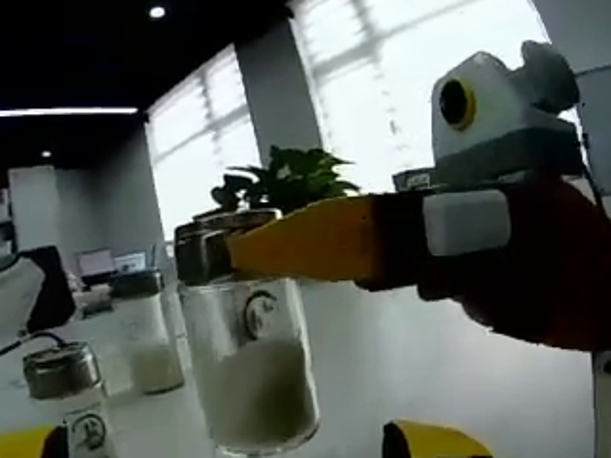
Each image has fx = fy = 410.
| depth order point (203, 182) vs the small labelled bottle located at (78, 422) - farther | point (203, 182) |
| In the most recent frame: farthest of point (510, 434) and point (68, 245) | point (68, 245) |
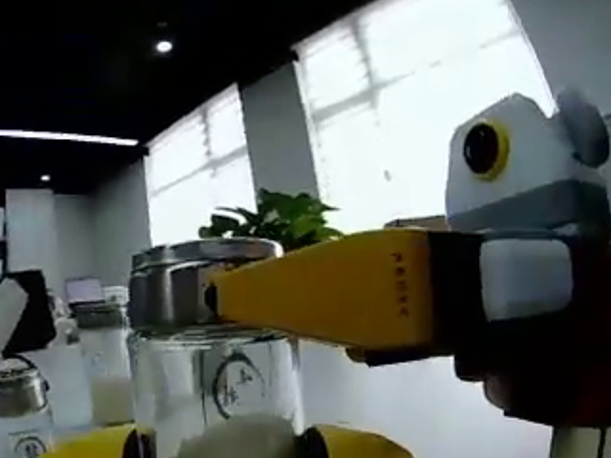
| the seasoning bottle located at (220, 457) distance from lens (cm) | 8.4 |
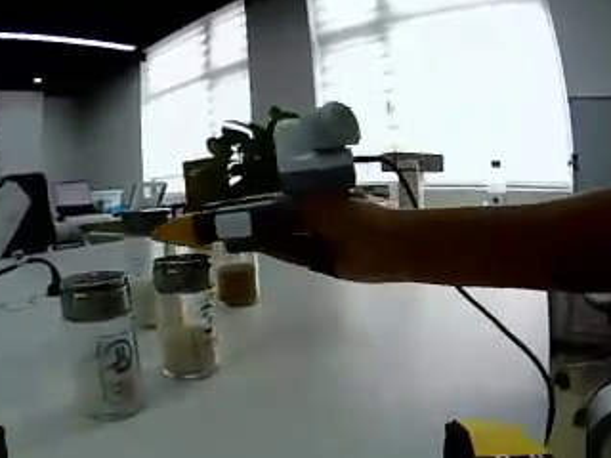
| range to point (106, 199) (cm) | 327.7 |
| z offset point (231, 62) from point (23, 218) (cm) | 230.1 |
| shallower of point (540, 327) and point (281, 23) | point (540, 327) |
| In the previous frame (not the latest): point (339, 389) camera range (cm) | 39.4 |
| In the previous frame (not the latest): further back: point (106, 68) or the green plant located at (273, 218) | point (106, 68) |
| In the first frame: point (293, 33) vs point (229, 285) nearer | point (229, 285) |
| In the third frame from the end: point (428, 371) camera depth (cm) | 29.8 |
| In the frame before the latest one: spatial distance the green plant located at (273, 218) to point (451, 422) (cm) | 85.3 |
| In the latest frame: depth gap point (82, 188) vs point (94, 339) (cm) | 283.4 |
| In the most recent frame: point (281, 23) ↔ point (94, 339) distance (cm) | 315.7 |
